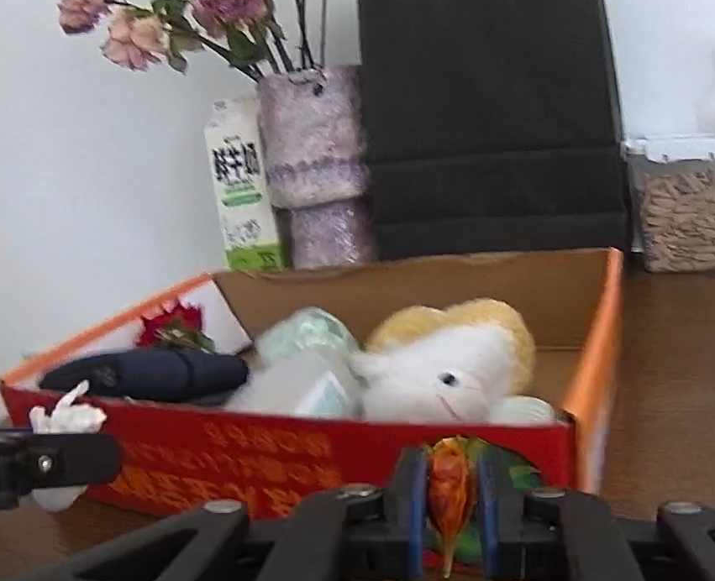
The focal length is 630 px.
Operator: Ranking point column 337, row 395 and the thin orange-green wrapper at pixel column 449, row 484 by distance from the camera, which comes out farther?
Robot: Point column 337, row 395.
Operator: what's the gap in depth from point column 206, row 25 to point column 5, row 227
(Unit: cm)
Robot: 48.7 cm.
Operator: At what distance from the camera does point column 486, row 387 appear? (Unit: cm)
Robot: 28.6 cm.
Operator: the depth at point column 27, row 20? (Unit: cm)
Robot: 100.1 cm.
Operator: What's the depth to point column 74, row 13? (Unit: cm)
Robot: 66.2 cm.
